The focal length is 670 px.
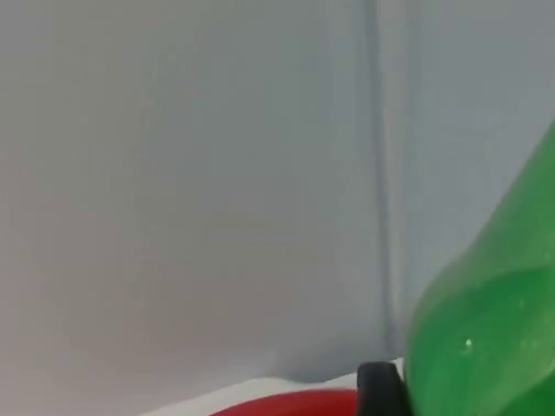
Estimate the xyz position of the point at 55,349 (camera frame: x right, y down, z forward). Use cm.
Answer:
(-17.1, 11.0, 52.9)

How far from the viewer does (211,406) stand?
1.939ft

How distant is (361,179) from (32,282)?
0.843ft

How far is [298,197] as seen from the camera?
1.721ft

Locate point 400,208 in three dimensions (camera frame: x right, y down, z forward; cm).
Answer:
(10.4, 0.0, 56.3)

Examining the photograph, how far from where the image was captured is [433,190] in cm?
56.4

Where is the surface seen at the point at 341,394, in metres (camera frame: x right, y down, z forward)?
(0.053, 0.155, 0.554)

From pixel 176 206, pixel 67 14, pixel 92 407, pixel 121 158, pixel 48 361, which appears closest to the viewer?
pixel 67 14

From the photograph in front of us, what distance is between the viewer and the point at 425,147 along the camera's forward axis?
1.765 feet

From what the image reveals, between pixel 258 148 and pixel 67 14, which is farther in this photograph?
pixel 258 148

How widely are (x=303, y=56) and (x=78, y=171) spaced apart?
17.1 centimetres

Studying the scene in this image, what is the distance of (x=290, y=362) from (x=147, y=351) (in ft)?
0.442

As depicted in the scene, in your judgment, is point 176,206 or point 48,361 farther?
point 48,361

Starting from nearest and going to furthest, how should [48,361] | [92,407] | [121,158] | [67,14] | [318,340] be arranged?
1. [67,14]
2. [121,158]
3. [48,361]
4. [92,407]
5. [318,340]

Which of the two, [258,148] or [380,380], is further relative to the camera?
[258,148]

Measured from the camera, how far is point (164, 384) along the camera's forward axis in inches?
22.94

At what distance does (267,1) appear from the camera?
43.9cm

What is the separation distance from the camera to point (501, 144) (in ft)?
1.839

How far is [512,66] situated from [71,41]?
0.324 m

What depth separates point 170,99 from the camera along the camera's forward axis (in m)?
0.452

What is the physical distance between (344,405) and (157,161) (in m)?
0.251

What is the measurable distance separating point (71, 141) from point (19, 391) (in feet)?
0.723

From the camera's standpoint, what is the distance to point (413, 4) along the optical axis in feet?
1.547
